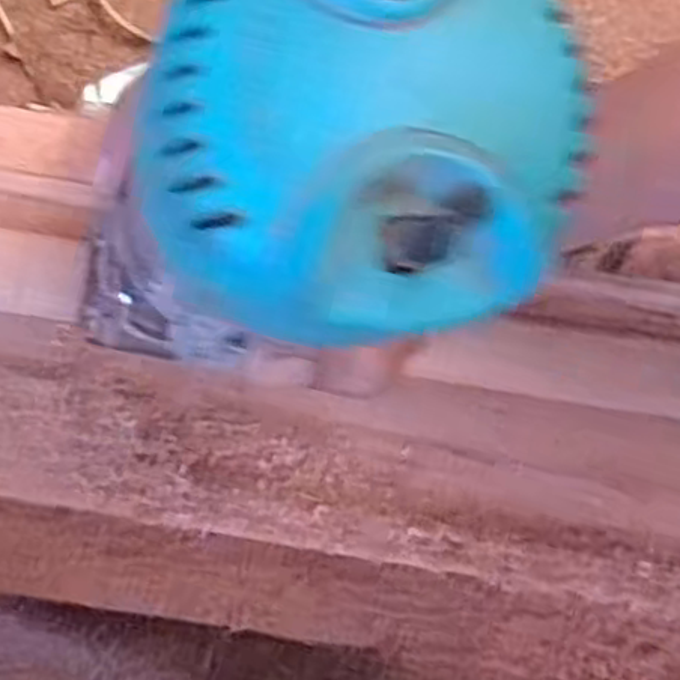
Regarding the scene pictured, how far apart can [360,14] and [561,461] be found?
0.327 meters

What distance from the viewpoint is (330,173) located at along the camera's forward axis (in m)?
0.149

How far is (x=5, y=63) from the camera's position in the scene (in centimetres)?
112.5

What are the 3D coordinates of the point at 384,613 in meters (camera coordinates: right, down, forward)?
(0.017, 0.124, 0.497)

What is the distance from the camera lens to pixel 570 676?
49.0 centimetres

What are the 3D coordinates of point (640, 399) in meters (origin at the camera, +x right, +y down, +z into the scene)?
(0.107, 0.019, 0.399)

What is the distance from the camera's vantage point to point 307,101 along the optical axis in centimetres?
14.8

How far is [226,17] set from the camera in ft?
0.486

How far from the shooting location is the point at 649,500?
458 millimetres

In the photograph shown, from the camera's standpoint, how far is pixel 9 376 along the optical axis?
0.386 m

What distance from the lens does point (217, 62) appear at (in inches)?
5.83

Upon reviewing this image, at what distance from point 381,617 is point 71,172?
0.876 feet

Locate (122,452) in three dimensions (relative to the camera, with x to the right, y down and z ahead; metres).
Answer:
(-0.087, 0.044, 0.398)

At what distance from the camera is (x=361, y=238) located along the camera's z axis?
15.2 cm
